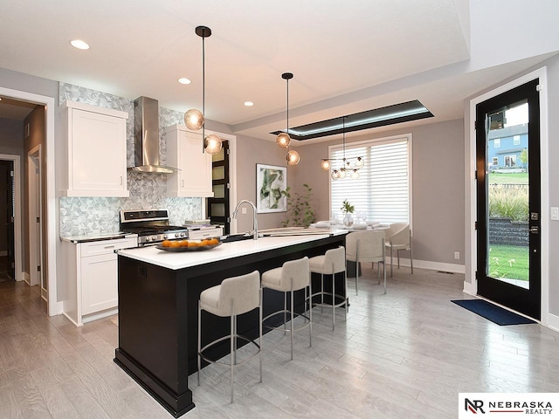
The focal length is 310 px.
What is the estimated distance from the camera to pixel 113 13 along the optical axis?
8.04ft

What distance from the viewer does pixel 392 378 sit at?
88.9 inches

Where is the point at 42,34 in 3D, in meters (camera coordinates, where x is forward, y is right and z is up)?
(2.73, -2.10, 1.55)

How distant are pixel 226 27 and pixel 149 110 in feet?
7.31

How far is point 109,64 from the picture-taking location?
10.9 feet

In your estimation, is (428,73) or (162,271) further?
(428,73)

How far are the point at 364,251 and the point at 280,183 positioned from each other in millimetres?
3247

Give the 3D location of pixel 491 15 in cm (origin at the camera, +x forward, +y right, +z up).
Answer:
(319, 219, 201)

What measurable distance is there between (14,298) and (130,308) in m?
3.12

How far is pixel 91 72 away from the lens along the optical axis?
351 centimetres

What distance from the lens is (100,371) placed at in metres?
2.42

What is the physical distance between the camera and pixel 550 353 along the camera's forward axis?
8.48 ft

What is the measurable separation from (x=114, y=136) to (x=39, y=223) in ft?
7.04

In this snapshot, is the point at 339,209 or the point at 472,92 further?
the point at 339,209

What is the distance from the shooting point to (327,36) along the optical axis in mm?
2820

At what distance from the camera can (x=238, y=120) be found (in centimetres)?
561

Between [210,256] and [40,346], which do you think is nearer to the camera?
[210,256]

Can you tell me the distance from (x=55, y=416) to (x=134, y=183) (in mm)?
3147

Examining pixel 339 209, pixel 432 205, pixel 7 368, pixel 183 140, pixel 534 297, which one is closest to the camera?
pixel 7 368

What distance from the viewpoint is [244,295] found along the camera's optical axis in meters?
2.14

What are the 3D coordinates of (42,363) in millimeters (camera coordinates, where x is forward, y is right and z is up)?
(2547, -1956, -1272)

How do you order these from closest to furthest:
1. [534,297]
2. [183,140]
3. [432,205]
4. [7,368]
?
1. [7,368]
2. [534,297]
3. [183,140]
4. [432,205]

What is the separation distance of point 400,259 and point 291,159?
3.51 metres
